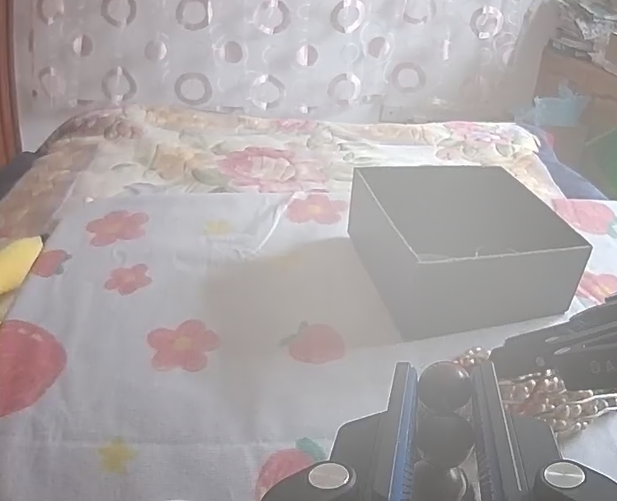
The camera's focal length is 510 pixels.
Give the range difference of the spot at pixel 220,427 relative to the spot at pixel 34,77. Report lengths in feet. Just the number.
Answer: -5.4
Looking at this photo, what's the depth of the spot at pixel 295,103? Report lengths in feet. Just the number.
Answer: 7.0
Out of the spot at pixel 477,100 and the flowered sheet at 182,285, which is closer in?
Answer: flowered sheet at 182,285
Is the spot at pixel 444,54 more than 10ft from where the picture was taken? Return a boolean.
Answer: False
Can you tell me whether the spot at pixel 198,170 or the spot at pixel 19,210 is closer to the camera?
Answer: spot at pixel 19,210
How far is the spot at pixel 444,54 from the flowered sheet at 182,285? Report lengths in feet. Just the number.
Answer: 6.7
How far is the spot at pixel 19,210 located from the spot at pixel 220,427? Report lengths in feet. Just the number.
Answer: 2.7
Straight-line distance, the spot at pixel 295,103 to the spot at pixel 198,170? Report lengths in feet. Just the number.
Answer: 3.7
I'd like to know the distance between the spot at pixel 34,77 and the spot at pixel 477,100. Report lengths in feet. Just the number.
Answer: 6.6
